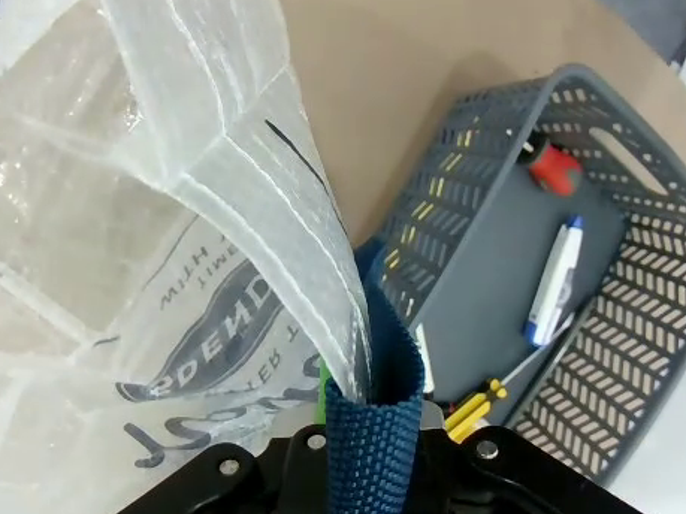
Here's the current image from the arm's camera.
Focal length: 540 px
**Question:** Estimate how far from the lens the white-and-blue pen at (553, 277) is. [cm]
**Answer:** approx. 41.5 cm

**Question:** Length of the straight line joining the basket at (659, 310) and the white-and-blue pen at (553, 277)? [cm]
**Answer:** approx. 9.2 cm

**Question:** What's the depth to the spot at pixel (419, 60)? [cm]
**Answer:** approx. 36.9 cm

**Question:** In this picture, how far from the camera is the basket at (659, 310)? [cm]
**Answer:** approx. 37.2 cm

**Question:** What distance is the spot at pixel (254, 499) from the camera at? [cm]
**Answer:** approx. 9.5 cm

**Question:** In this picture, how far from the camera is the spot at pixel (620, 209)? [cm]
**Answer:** approx. 43.4 cm

